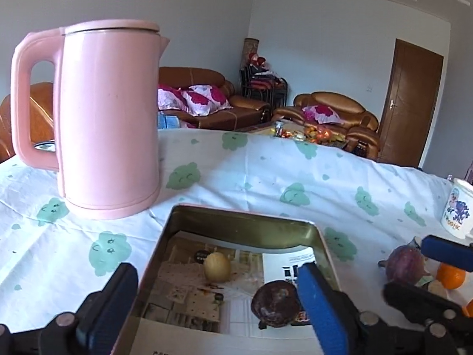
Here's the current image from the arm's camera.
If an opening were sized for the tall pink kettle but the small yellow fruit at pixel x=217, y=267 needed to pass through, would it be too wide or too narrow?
too wide
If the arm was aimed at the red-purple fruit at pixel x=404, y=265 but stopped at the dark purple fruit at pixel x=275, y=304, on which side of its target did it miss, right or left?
left
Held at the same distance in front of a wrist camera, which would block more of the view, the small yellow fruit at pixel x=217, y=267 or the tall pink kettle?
the tall pink kettle
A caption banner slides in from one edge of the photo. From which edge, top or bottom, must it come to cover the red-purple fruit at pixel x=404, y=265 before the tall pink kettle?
bottom
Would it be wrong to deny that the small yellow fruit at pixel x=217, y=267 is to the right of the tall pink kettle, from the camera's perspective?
yes
